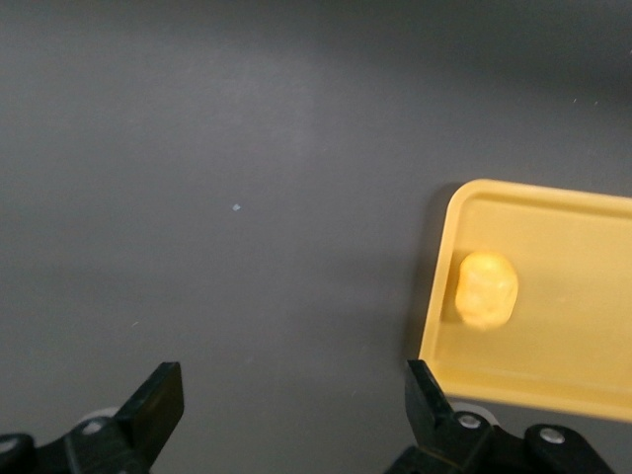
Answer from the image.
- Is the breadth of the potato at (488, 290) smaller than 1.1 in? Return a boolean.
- False
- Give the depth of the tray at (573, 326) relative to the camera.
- Approximately 18.7 in.
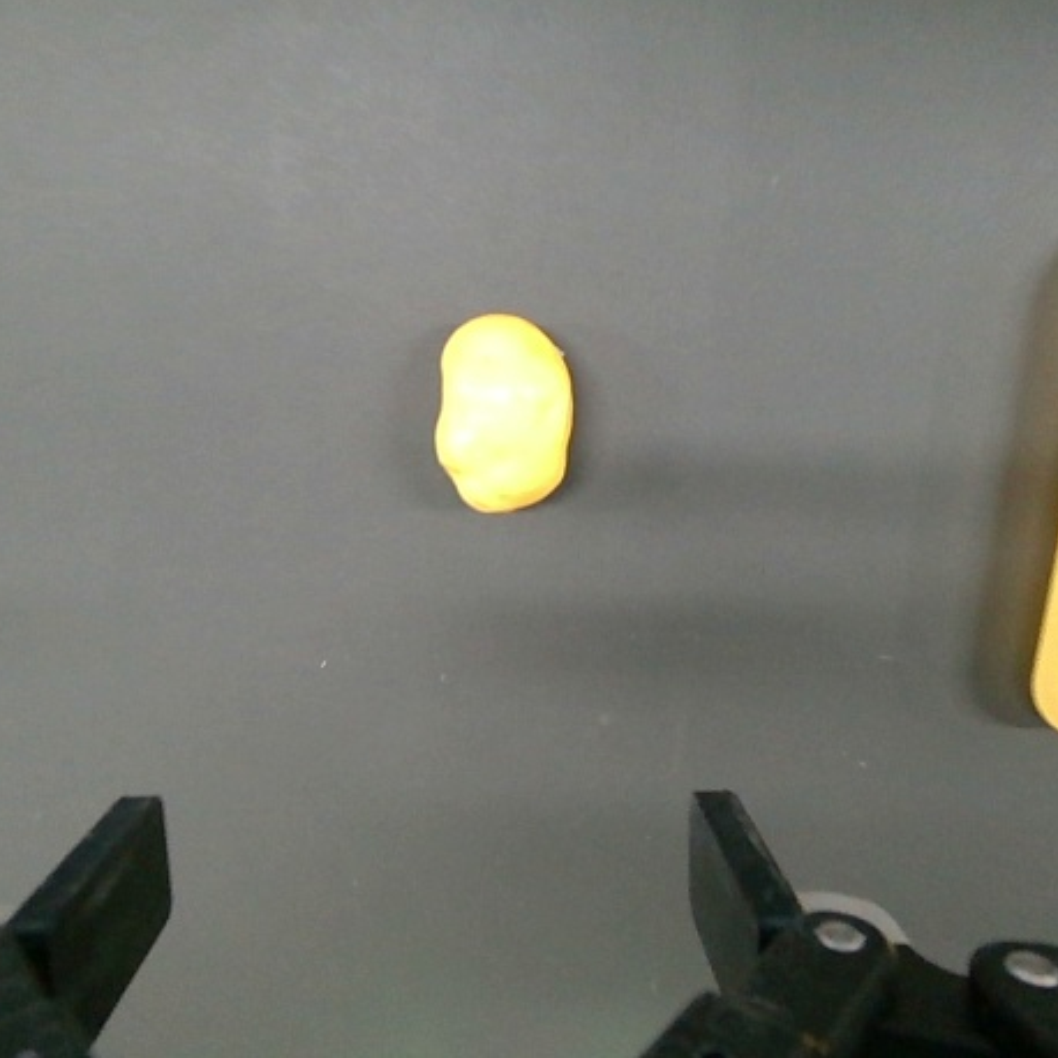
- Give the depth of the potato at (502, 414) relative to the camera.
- Approximately 16.3 in.
